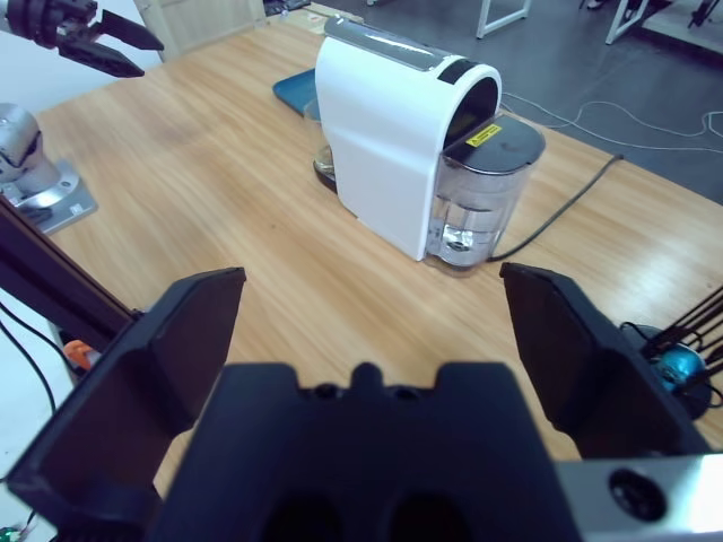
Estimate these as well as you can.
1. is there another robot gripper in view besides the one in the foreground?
yes, at the top left
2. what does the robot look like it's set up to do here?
It looks set up to make coffee with a capsule machine.
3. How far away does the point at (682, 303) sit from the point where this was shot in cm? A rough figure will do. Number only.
41
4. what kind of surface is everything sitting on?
a light wood tabletop
